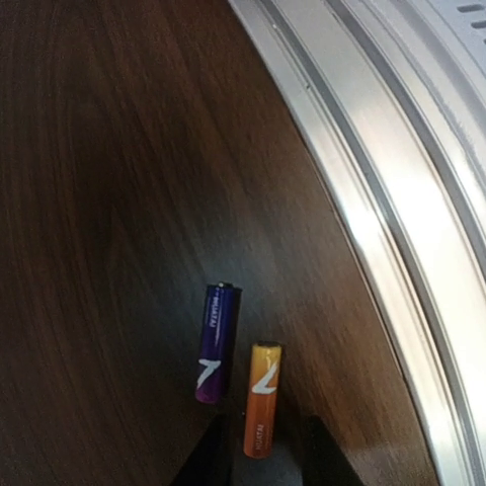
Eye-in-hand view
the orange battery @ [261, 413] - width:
1 cm
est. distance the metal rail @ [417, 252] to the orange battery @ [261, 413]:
8 cm
